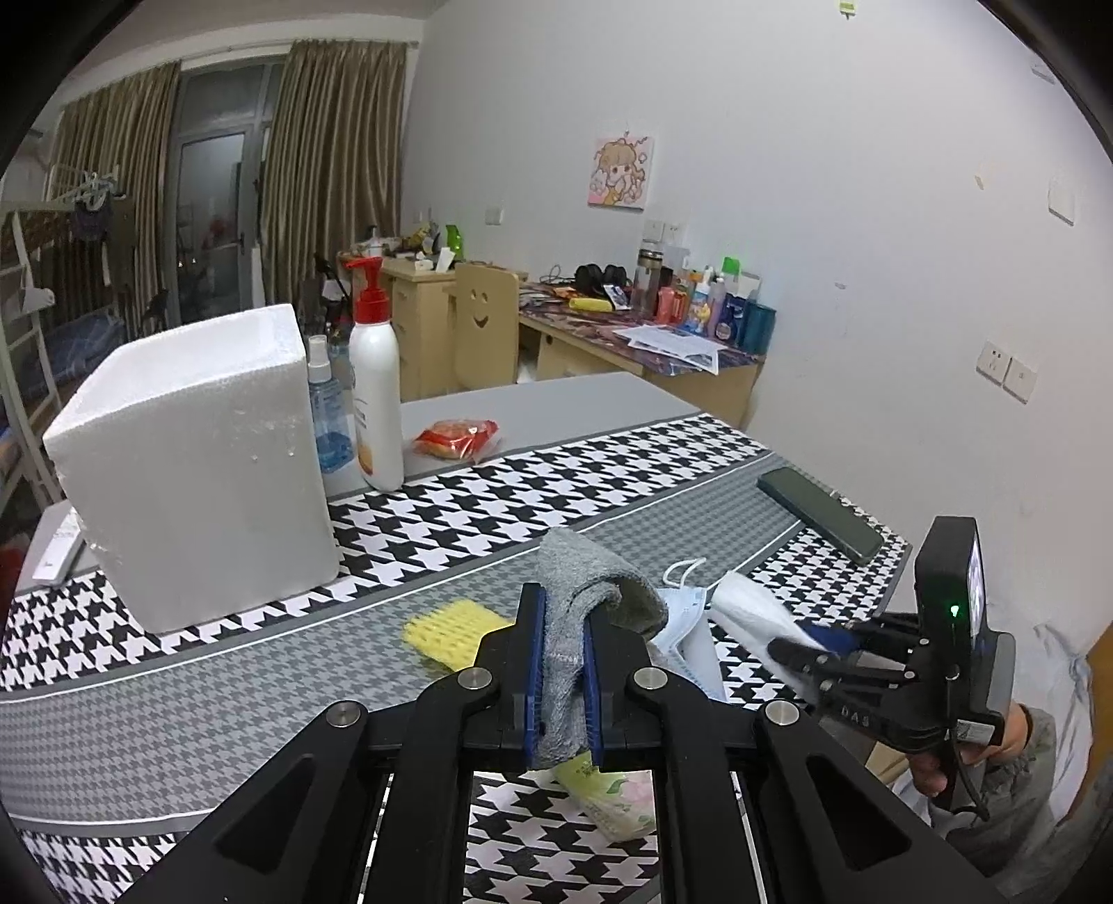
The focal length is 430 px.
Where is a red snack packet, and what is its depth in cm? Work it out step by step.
Position in the image: (457, 437)
Endpoints: (414, 440), (492, 440)
Size in the image = 492 - 414 = 78 px
Physical size ≈ 8.1 cm
Distance from the camera = focal length * physical size / size in the image = 430 * 8.1 / 78 = 44.7 cm
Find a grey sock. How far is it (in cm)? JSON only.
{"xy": [590, 576], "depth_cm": 11.4}
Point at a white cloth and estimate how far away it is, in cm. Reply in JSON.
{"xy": [748, 607], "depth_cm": 27.2}
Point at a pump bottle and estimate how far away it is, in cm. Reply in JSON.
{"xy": [376, 402], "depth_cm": 31.8}
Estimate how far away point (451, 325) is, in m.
1.406
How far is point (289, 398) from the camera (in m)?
0.188
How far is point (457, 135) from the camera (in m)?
2.050
